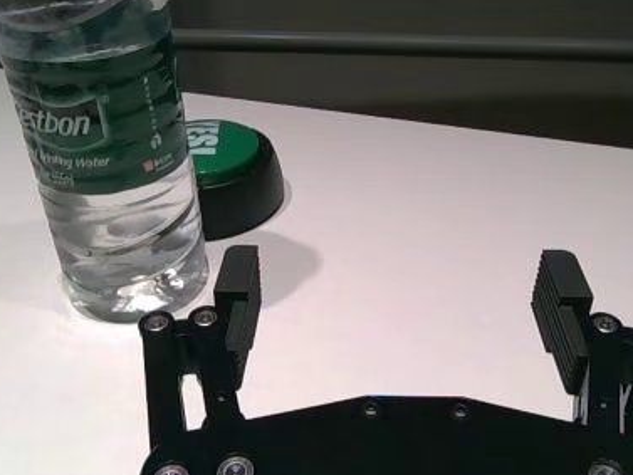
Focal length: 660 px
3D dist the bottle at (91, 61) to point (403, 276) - 16.6 cm.
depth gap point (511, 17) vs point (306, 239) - 47.0 cm.
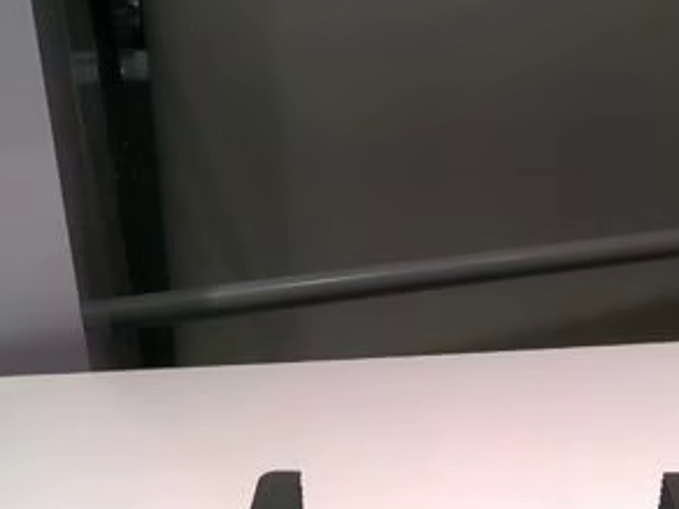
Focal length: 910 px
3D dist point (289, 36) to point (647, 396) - 49.4 cm.
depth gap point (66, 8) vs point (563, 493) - 28.0 cm.
